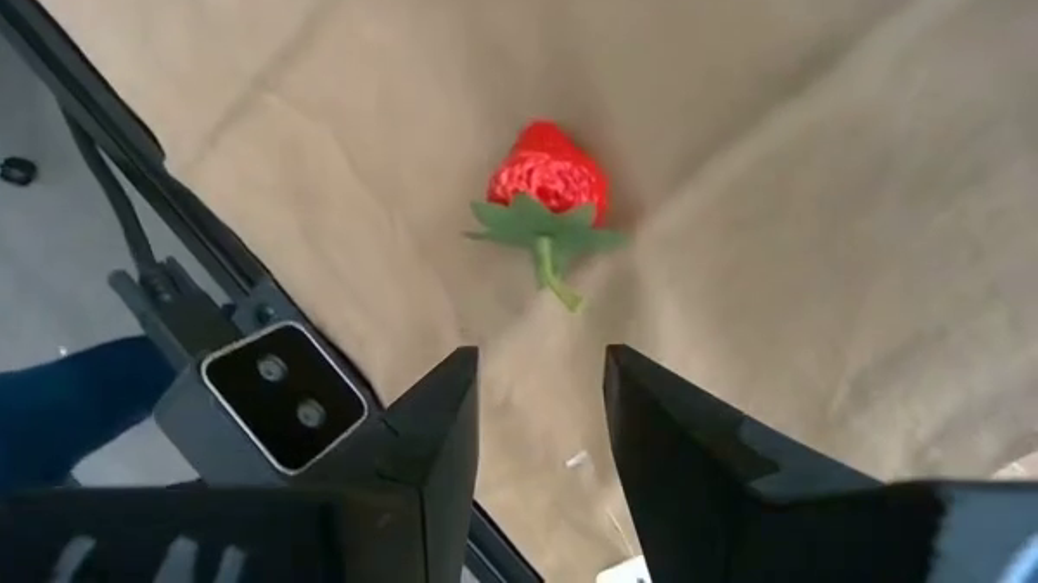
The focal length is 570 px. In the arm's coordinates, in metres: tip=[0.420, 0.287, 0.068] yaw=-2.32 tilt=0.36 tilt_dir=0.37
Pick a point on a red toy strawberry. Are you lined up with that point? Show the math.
Red toy strawberry: at (544, 211)
Going straight down, the gripper lands at: (604, 288)
Error right in the image ≈ -0.013 m
Error up in the image ≈ 0.026 m
Image right, in the arm's axes = (cos(yaw), sin(yaw)) = (cos(-2.32), sin(-2.32)) = (-0.681, -0.732)
Image up, in the arm's axes = (-sin(yaw), cos(yaw)) = (0.732, -0.681)
Move = error right * image right + error up * image up = -0.013 * (-0.681, -0.732) + 0.026 * (0.732, -0.681) = (0.028, -0.008) m
Goal = tip + move = (0.420, 0.287) + (0.028, -0.008) = (0.448, 0.279) m
Length of the move = sqrt(0.028^2 + (-0.008)^2) = 0.029 m
Lined up (within 0.02 m)? 0.029 >= 0.02, so no
